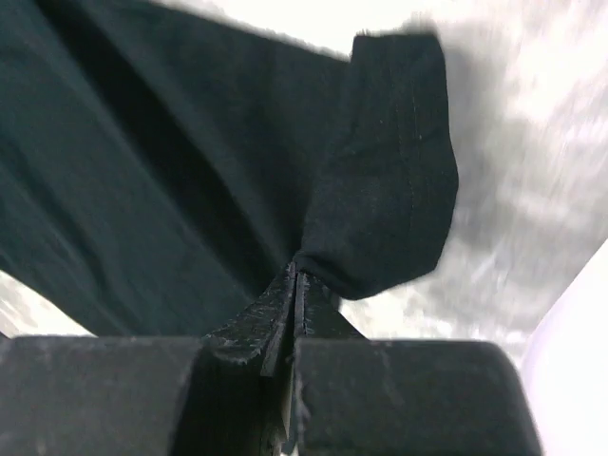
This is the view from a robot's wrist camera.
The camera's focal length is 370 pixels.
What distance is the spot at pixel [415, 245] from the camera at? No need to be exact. Its depth is about 7 inches.
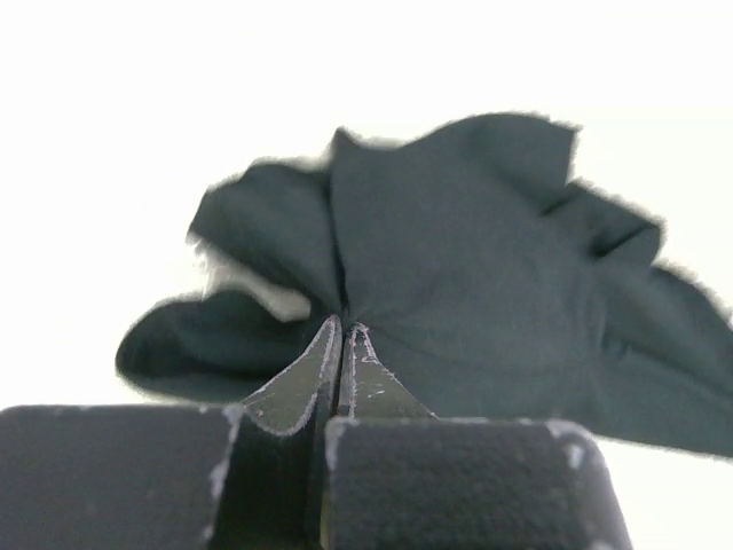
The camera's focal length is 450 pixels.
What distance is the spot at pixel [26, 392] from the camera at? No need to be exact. Its depth is about 10 inches.
